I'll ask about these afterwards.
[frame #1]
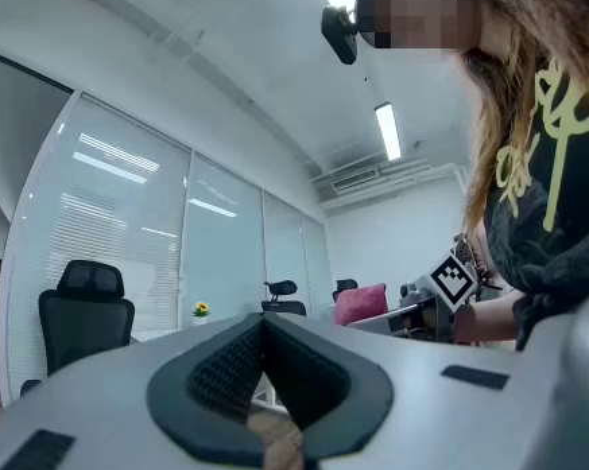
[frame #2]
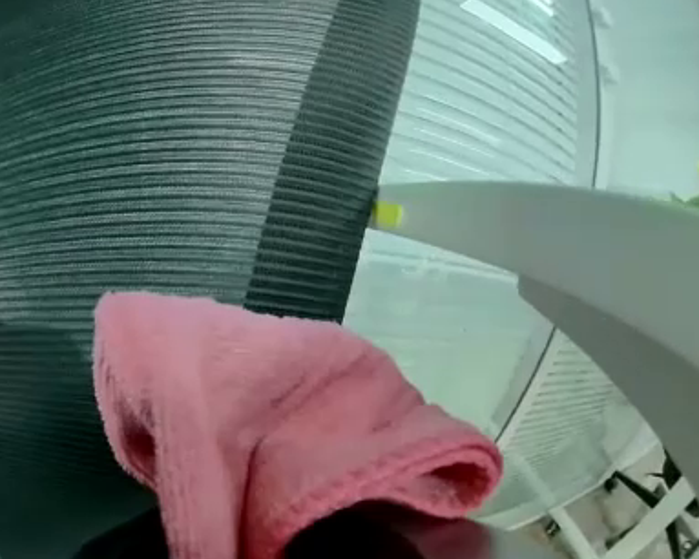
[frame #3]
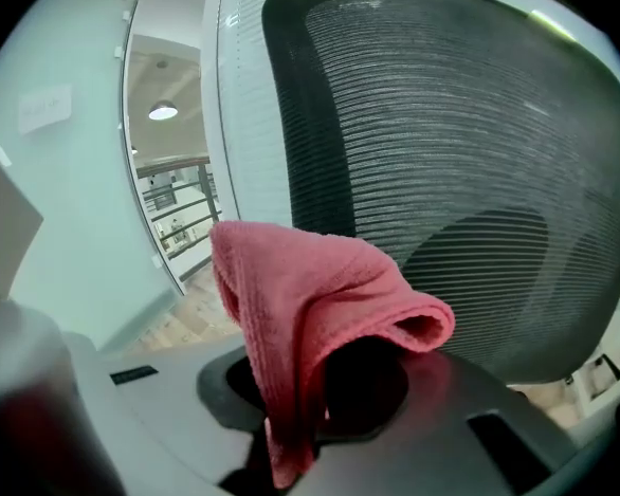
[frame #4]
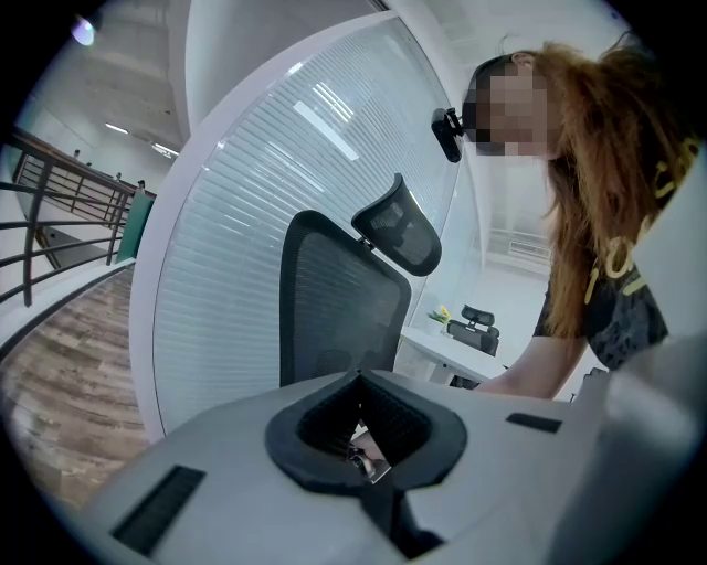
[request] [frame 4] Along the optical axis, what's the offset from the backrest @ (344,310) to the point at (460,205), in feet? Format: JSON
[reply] {"estimate_ft": 2.5}
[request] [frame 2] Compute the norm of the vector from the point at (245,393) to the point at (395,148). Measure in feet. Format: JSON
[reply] {"estimate_ft": 0.8}
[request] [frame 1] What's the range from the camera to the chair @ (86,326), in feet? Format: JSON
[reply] {"estimate_ft": 2.3}
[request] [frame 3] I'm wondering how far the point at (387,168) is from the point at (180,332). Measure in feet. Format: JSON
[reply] {"estimate_ft": 4.0}
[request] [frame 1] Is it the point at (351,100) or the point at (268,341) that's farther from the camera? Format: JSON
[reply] {"estimate": "point at (351,100)"}
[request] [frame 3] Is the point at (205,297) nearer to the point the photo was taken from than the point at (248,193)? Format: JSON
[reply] {"estimate": false}
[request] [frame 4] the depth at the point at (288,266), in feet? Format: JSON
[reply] {"estimate_ft": 0.9}
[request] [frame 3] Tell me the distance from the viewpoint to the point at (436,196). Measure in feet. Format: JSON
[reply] {"estimate_ft": 0.3}
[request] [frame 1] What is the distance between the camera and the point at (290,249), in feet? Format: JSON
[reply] {"estimate_ft": 9.6}
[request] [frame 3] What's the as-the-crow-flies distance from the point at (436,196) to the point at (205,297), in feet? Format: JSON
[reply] {"estimate_ft": 4.3}
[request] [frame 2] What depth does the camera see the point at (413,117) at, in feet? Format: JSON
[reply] {"estimate_ft": 0.9}
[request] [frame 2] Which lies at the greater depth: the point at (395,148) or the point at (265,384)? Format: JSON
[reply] {"estimate": "point at (395,148)"}
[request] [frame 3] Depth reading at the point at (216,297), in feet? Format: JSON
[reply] {"estimate_ft": 3.4}
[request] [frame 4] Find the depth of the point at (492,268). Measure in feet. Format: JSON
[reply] {"estimate_ft": 10.9}
